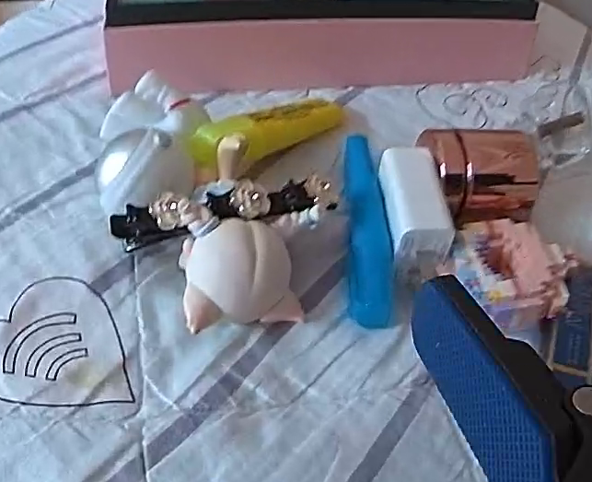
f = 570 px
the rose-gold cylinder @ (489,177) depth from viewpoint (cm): 24.5
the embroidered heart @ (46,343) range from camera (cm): 20.1
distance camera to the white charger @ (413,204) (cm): 22.8
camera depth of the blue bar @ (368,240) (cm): 23.1
